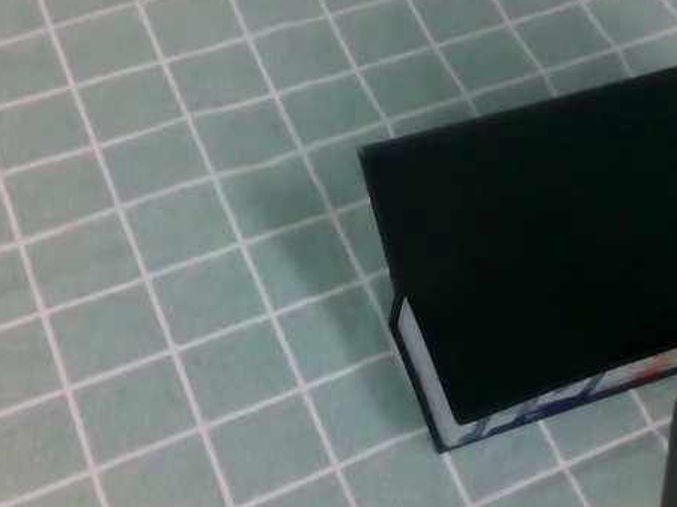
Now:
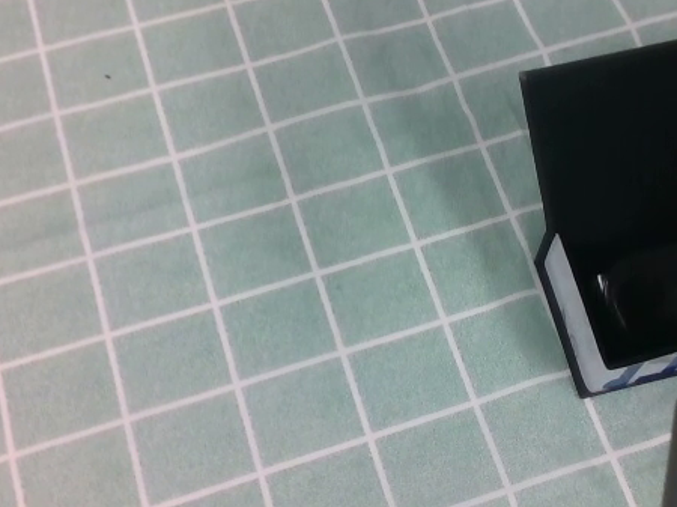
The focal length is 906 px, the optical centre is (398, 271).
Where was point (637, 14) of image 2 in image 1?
[471, 84]
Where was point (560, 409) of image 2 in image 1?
[419, 467]
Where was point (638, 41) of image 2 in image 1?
[475, 110]
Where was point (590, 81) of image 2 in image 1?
[424, 152]
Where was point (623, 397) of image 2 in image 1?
[478, 450]
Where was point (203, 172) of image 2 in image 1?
[52, 255]
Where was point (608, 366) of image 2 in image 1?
[459, 421]
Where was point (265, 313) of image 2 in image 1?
[121, 394]
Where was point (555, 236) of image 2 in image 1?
[404, 299]
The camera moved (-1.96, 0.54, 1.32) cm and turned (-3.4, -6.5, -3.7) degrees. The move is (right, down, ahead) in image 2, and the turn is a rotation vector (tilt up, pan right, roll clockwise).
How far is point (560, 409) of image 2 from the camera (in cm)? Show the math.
Match in image 1: (419, 467)
Lens distortion: small
Corrected for the turn = (419, 467) rotated by (3.4, 6.5, 3.7) degrees = (511, 417)
Disparity in x = 511 - 560 = -49 px
Pixels from centre = 511 - 398 = 113 px
Depth = (focal length * move right - pixels from centre * move ahead) / disparity = (906 * (-1.96) - 113 * 1.32) / (-49) = (-1775.76 - 149.16) / (-49) = -1924.92 / (-49) = 39.3 cm
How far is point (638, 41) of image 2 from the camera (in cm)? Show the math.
Match in image 1: (475, 110)
Lens distortion: small
Corrected for the turn = (475, 110) rotated by (3.4, 6.5, 3.7) degrees = (594, 59)
Disparity in x = 594 - 638 = -44 px
Pixels from centre = 594 - 398 = 196 px
Depth = (focal length * move right - pixels from centre * move ahead) / disparity = (906 * (-1.96) - 196 * 1.32) / (-44) = (-1775.76 - 258.72) / (-44) = -2034.48 / (-44) = 46.2 cm
